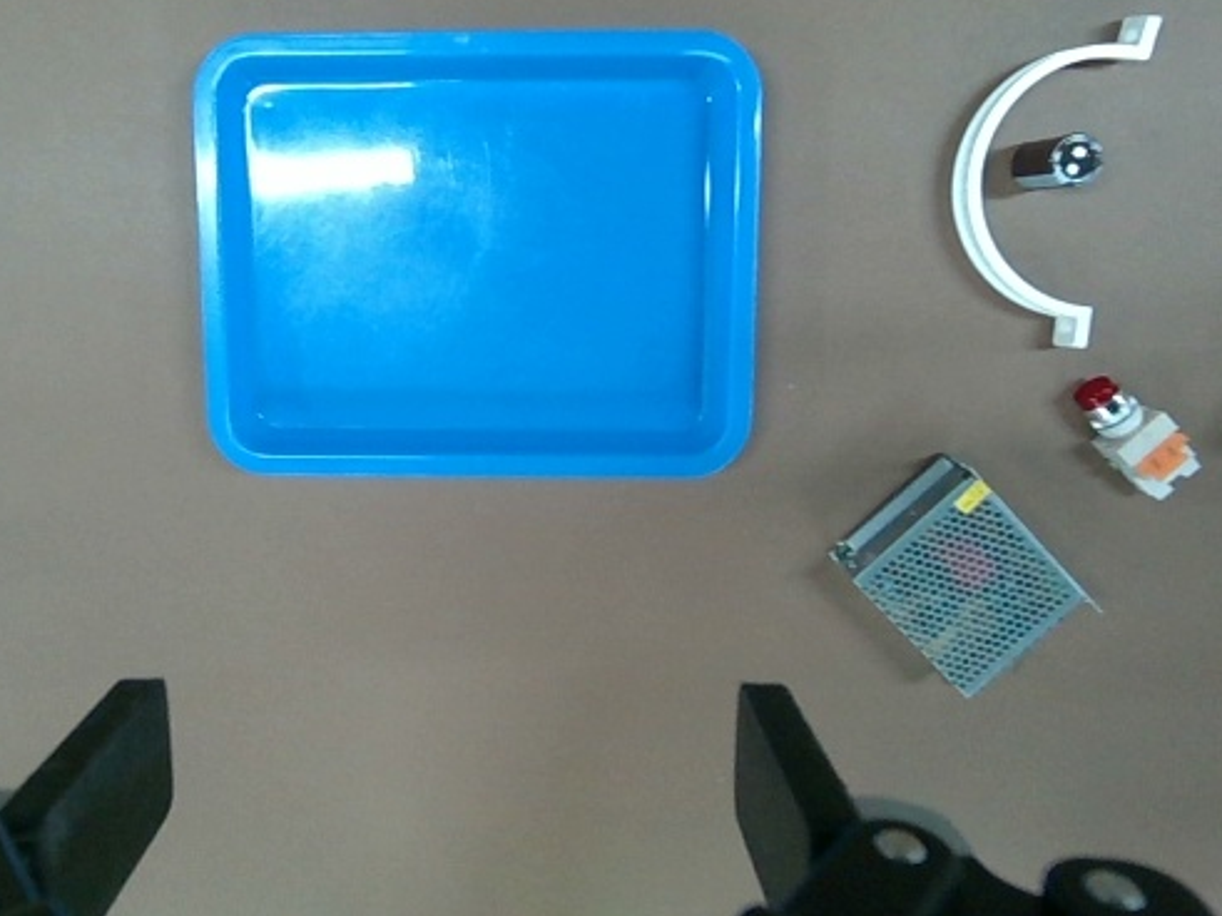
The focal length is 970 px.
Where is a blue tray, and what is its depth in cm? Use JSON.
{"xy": [481, 242], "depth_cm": 60.2}
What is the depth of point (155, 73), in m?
0.591
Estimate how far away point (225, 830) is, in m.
0.664
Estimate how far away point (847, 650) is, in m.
0.637
